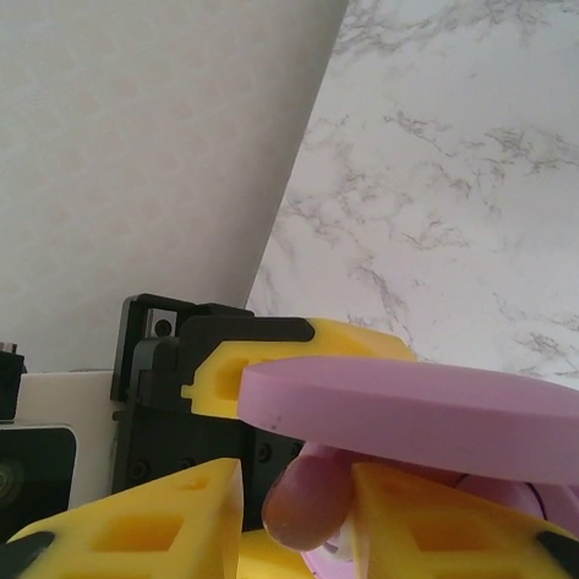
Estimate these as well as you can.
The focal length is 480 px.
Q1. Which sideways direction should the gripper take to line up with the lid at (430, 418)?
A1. right

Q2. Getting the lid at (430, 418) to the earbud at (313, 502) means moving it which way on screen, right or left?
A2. left

